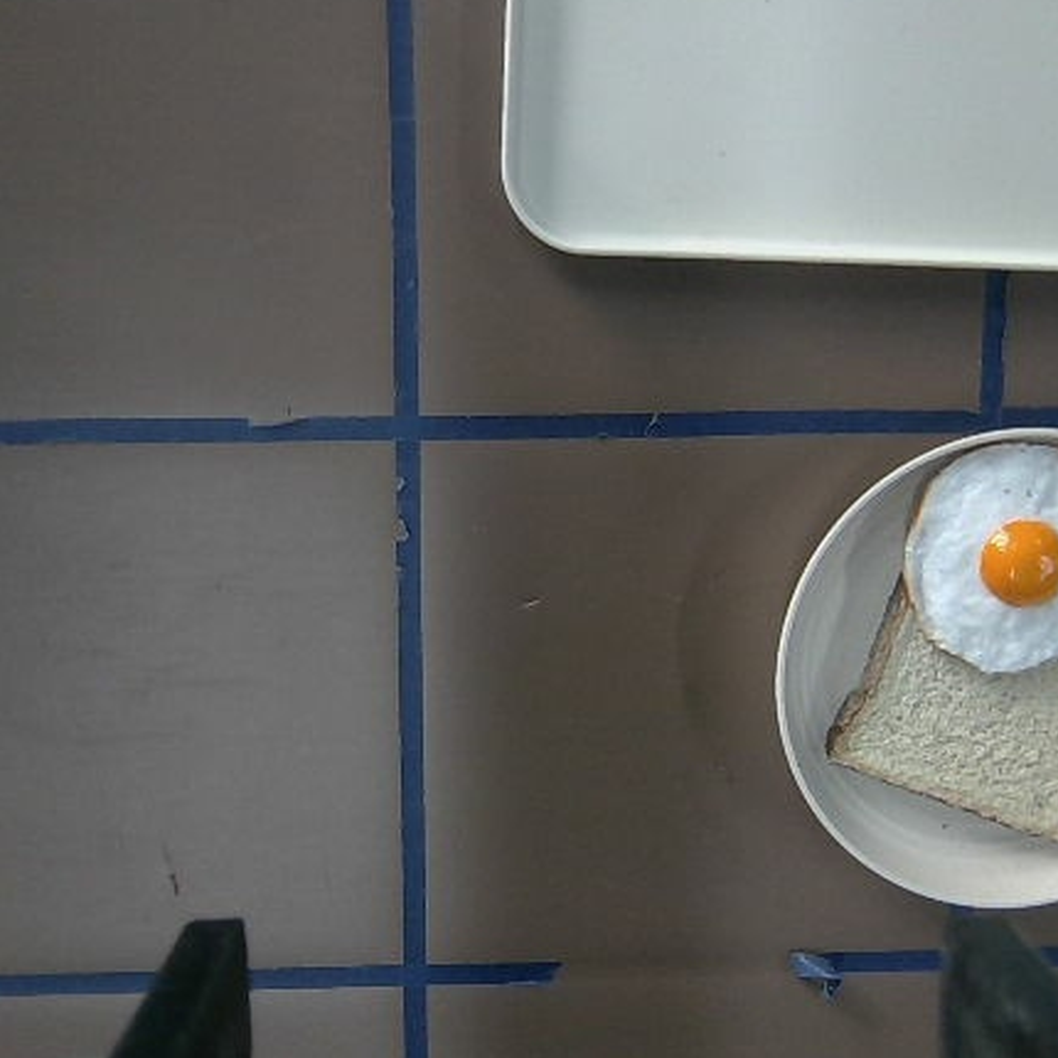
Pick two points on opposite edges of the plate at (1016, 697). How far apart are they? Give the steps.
Real span ≈ 19.8 cm
Endpoints: (1016, 429), (1016, 906)
Span in the image = 906 − 429 = 477 px
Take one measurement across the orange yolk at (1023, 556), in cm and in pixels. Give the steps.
Real span ≈ 3.4 cm
Endpoints: (1023, 520), (1023, 606)
Span in the image = 606 − 520 = 86 px
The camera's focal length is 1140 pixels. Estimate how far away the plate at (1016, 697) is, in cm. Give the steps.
Depth = focal length × real span ÷ span in the image = 1140 × 19.8 ÷ 477 = 47.3 cm
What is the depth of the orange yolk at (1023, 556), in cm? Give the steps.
Depth = focal length × real span ÷ span in the image = 1140 × 3.4 ÷ 86 = 45.1 cm
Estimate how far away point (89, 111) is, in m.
0.44
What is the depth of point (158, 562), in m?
0.47
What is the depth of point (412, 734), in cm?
48.2
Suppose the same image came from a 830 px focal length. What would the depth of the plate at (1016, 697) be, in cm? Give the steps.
Depth = focal length × real span ÷ span in the image = 830 × 19.8 ÷ 477 = 34.5 cm
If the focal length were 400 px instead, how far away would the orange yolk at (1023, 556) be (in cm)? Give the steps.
Depth = focal length × real span ÷ span in the image = 400 × 3.4 ÷ 86 = 15.8 cm
